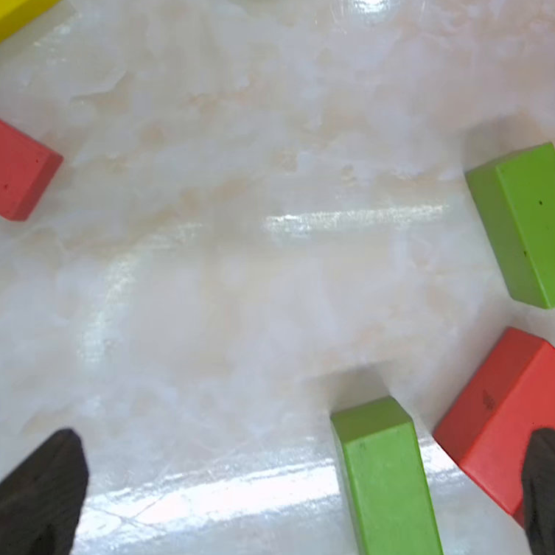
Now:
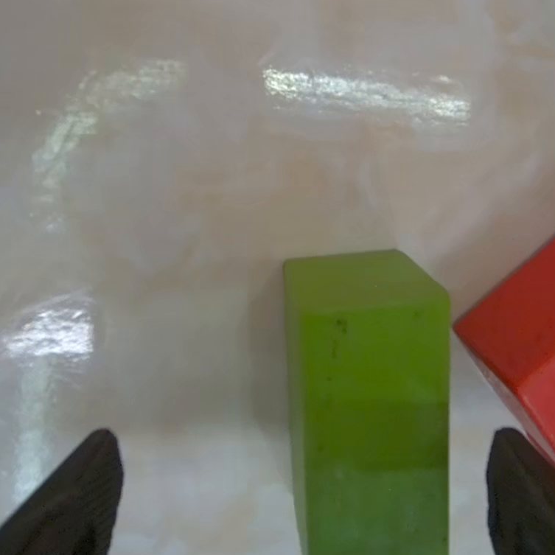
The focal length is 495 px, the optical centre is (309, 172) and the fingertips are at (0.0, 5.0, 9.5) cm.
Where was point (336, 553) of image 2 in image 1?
out of view
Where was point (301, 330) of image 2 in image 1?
[344, 452]
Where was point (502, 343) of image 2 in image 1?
[452, 438]
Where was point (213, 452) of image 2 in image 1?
[309, 540]
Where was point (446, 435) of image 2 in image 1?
[429, 497]
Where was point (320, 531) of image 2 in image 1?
out of view
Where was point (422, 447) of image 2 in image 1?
[417, 505]
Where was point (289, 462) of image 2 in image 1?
[352, 534]
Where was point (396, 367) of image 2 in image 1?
[392, 463]
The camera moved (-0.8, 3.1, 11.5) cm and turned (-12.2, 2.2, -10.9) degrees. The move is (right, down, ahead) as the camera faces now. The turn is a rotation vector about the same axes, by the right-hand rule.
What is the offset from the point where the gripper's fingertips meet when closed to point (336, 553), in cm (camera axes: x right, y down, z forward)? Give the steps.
Match in image 1: out of view, so can't triangulate
Estimated depth ~ 9.2 cm
Right of the camera ~ 0.5 cm
Down from the camera ~ 6.7 cm
From the fingertips = (right, down, depth) - fingertips = (0.5, 6.7, 9.2) - (0.0, 5.0, 9.5) = (0.5, 1.7, -0.3) cm
Between the fingers? maybe
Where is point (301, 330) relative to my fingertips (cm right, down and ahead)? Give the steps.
Match in image 1: (344, 452)
Lens distortion: small, but non-square pixels can throw off triangulation
Estimated depth ~ 8.7 cm
Right of the camera ~ -0.1 cm
Down from the camera ~ 2.6 cm
From the fingertips = (right, down, depth) - fingertips = (-0.1, 2.6, 8.7) - (0.0, 5.0, 9.5) = (-0.1, -2.4, -0.8) cm
Between the fingers? no
